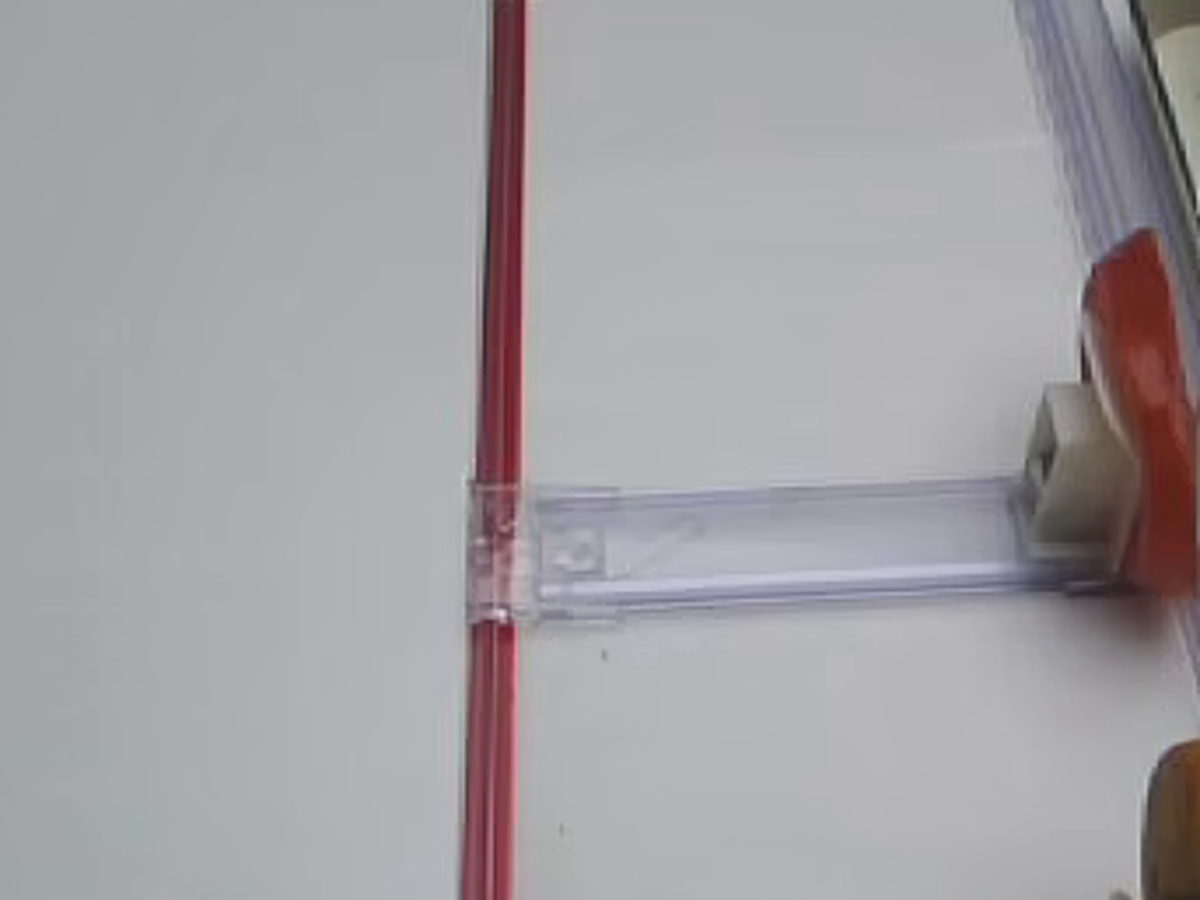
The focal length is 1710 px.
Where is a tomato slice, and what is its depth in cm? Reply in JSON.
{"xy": [1138, 369], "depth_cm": 36.6}
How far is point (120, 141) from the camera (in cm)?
49.8
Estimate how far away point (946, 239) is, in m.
0.473
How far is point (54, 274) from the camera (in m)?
0.468
